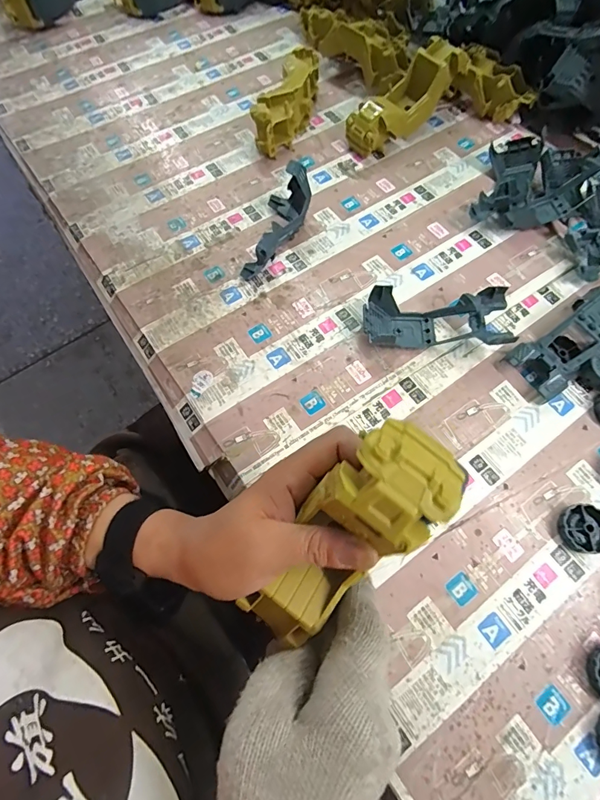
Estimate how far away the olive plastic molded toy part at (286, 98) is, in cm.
53.2
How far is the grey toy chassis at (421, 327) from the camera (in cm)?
39.8
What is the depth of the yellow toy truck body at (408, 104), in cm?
51.4
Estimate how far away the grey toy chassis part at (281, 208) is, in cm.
44.7
